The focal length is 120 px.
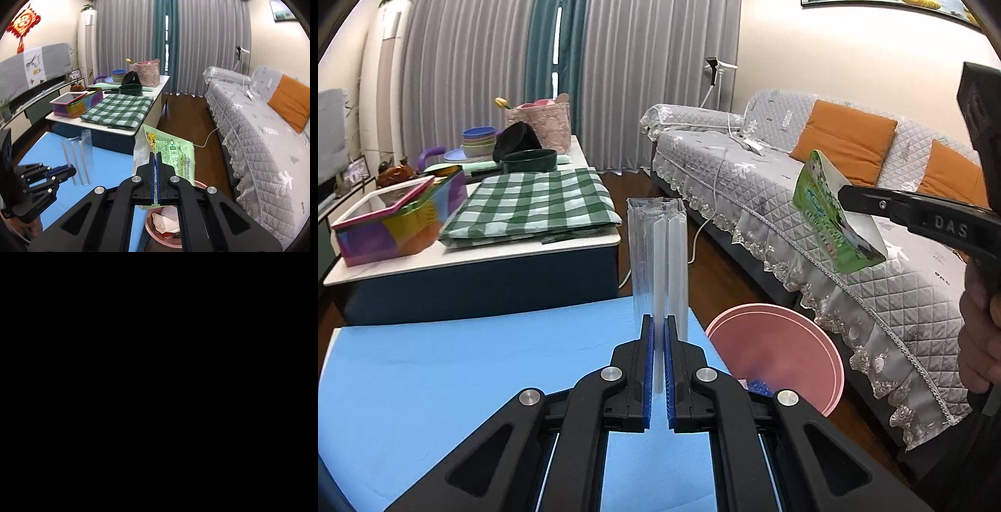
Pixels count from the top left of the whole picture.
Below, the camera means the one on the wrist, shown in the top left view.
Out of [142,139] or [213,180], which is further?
[213,180]

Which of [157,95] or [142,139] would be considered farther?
[157,95]

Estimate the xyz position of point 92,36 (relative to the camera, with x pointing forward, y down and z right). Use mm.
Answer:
(1397, -1577, -1086)

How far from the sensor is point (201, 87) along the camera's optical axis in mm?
1942

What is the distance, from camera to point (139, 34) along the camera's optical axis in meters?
1.618

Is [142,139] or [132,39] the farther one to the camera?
[132,39]

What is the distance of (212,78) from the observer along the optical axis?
1.326 m

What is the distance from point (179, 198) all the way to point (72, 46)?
8.052 ft

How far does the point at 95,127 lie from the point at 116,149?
116 mm

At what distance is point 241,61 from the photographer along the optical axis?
1341 millimetres

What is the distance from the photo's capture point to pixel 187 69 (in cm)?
183.8

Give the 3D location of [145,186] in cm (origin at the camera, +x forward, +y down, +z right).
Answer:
(7.5, 4.1, -0.7)

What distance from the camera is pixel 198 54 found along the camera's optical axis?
163.6 cm

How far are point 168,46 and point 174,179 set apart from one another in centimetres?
216.5

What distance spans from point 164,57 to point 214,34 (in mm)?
1005

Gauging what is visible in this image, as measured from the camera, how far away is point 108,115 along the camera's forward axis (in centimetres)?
44.5

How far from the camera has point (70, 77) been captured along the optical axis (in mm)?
1406
